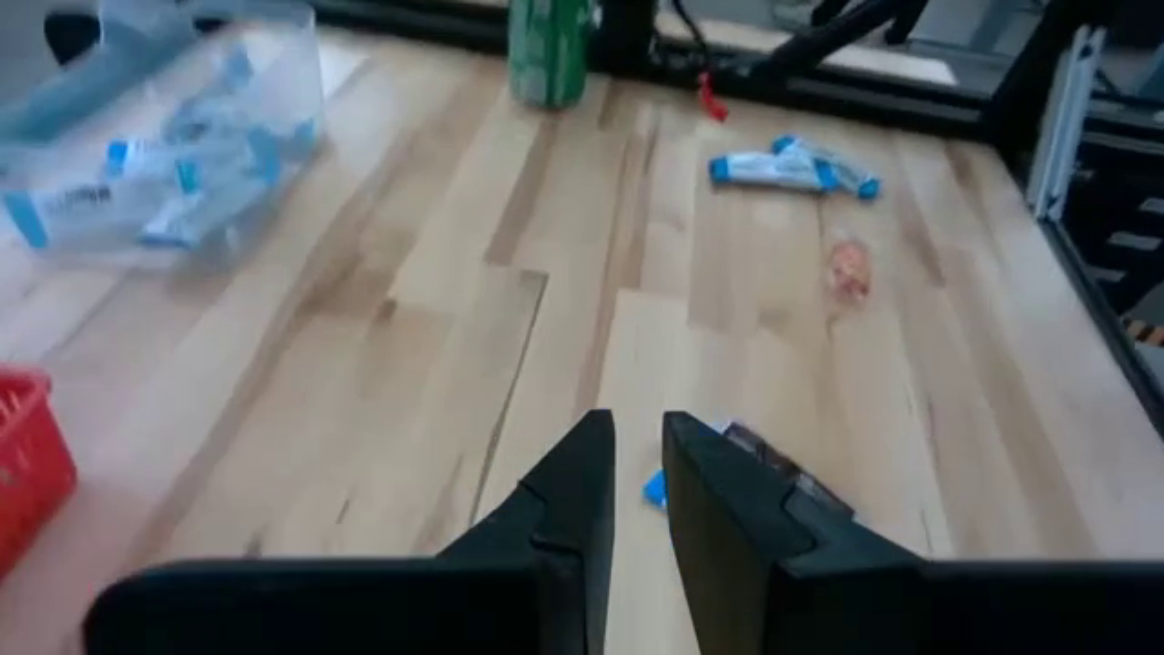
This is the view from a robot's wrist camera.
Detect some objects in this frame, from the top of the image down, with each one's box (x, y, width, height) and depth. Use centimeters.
green soda can: [507, 0, 84, 109], 45.0 cm
clear plastic bin: [0, 0, 322, 264], 39.0 cm
blue and white packet: [162, 45, 93, 99], 41.5 cm
blue and white packet: [104, 127, 176, 66], 38.0 cm
blue and white packet: [771, 135, 109, 65], 45.8 cm
blue and white packet: [707, 149, 131, 44], 45.5 cm
blue and white packet: [2, 178, 169, 73], 33.4 cm
small orange wrapped candy: [828, 237, 43, 67], 39.1 cm
red plastic basket: [0, 368, 76, 209], 22.5 cm

